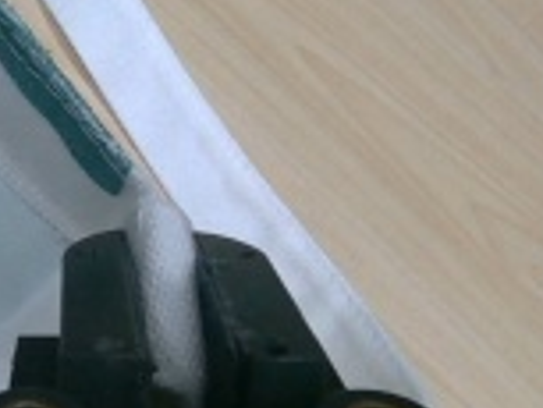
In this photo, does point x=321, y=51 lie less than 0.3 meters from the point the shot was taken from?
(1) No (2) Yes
(2) Yes
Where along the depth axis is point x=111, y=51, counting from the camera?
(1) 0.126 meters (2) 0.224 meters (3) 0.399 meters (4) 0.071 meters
(2) 0.224 meters
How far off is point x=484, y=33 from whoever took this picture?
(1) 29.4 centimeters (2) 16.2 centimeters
(1) 29.4 centimeters
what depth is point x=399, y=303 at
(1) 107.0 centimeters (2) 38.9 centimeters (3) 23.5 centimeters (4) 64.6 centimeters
(3) 23.5 centimeters
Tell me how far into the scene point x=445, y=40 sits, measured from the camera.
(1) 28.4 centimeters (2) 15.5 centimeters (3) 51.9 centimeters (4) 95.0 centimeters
(1) 28.4 centimeters
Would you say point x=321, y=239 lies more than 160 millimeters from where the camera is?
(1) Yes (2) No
(1) Yes
